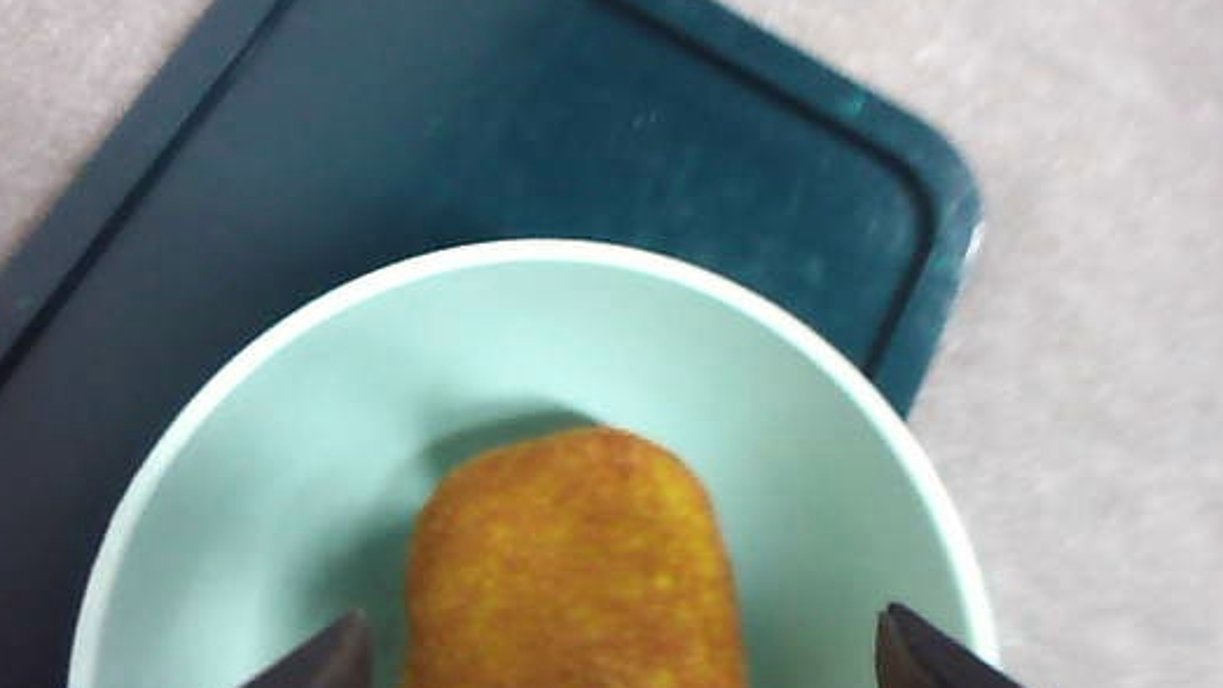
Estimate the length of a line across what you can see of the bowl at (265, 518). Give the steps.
True size ≈ 12.0 cm
Edges: (87, 593), (980, 593)
Apparent size = 980 - 87 = 893 px
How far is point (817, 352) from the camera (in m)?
0.16
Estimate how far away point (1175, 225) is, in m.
0.25
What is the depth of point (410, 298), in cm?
16.0
